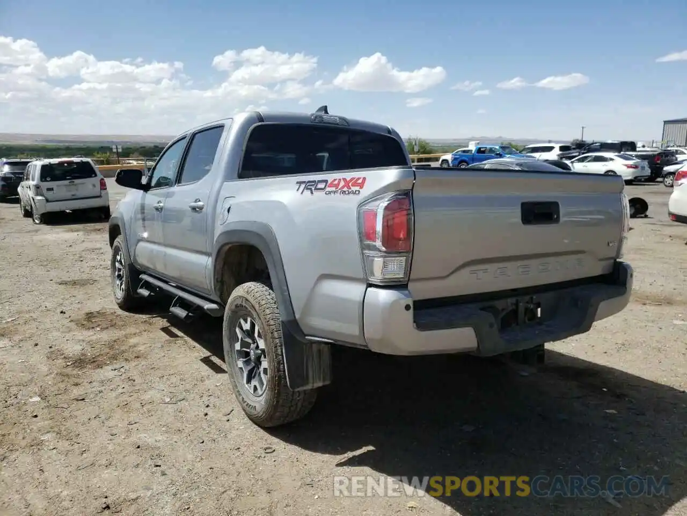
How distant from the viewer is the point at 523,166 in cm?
1409

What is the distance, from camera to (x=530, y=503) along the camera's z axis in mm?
2779

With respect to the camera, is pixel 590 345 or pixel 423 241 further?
pixel 590 345

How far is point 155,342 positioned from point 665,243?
9.40 m

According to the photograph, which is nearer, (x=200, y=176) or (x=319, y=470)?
(x=319, y=470)

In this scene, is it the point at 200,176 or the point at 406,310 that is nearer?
the point at 406,310

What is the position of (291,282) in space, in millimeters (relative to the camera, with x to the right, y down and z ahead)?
(-288, 137, 3104)

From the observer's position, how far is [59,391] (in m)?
4.23

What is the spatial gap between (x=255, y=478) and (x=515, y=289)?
176 cm

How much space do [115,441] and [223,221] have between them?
1.54 metres

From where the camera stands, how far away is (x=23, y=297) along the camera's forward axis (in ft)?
23.4

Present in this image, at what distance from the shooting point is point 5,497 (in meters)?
2.90

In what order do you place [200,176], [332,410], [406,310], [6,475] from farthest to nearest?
[200,176], [332,410], [6,475], [406,310]

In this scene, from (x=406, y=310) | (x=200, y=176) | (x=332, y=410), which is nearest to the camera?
(x=406, y=310)

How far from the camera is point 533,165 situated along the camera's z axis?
14055mm

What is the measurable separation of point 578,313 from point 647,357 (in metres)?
1.95

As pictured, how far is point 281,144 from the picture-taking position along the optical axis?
4266 mm

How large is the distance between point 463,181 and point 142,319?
4457mm

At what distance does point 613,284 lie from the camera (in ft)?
11.8

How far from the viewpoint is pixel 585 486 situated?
9.57 feet

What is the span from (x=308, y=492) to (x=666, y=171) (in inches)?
1045

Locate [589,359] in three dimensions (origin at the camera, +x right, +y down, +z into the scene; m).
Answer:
(2.08, 0.86, 4.77)

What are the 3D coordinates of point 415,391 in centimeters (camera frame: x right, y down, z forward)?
(53, 98, 412)
